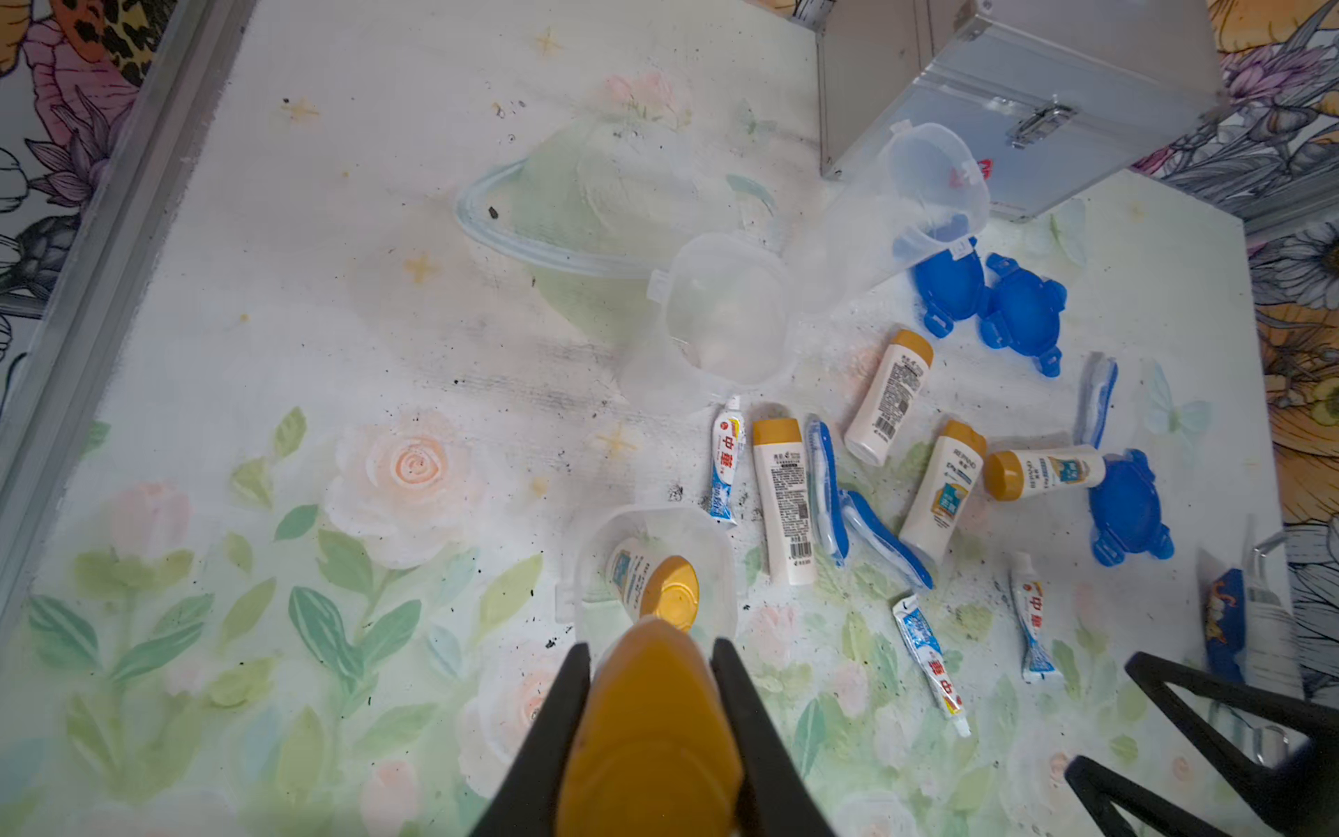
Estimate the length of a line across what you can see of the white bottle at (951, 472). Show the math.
True size ≈ 12.2 cm
Endpoints: (918, 556), (970, 427)
Size in pixels = √((970 − 918)² + (556 − 427)²) = 139 px
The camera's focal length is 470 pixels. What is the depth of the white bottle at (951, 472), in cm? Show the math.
Depth = focal length × true size ÷ size in pixels = 470 × 12.2 ÷ 139 = 41.3 cm
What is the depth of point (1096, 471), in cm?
44.2
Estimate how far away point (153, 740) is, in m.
0.26
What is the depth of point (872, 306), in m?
0.44
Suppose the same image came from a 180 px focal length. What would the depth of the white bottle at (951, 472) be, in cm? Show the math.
Depth = focal length × true size ÷ size in pixels = 180 × 12.2 ÷ 139 = 15.8 cm
